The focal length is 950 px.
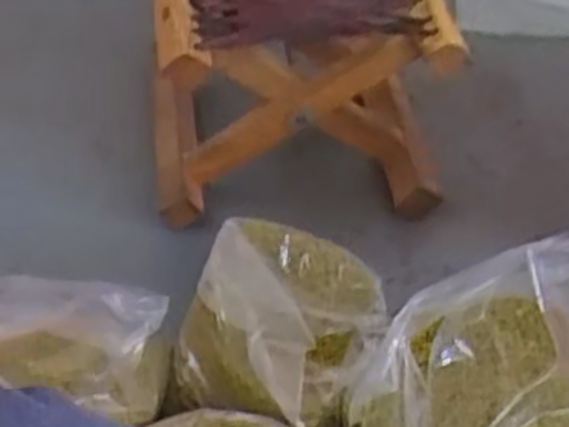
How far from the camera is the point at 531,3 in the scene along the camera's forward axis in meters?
1.205

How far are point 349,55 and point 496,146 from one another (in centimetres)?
20.2

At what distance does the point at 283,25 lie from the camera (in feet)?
2.700

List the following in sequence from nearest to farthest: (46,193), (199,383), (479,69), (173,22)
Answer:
(199,383) → (173,22) → (46,193) → (479,69)

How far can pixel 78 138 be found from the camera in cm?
92.7

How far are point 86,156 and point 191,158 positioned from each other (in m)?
0.113

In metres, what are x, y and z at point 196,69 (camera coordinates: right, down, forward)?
(-0.073, -0.116, 0.785)

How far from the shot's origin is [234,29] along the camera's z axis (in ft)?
2.701

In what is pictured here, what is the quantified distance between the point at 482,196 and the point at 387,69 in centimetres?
16.8

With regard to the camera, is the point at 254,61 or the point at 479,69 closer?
the point at 254,61

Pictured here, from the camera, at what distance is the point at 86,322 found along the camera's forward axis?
0.593 metres

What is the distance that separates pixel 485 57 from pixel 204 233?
37.3cm

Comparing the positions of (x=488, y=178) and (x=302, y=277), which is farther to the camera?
(x=488, y=178)

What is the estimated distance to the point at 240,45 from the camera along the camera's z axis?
0.835m

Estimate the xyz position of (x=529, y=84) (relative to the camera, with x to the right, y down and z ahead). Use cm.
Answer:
(24.4, -12.7, 104.0)

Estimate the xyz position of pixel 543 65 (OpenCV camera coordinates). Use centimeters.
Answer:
(26.9, -15.4, 109.0)

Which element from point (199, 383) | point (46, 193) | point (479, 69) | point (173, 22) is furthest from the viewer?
point (479, 69)

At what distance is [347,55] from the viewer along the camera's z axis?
33.32 inches

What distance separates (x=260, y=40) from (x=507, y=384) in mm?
393

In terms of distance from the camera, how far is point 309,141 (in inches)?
36.35

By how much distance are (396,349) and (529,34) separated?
2.457ft

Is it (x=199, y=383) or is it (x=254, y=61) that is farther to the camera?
(x=254, y=61)

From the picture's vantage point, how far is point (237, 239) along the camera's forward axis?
728 millimetres
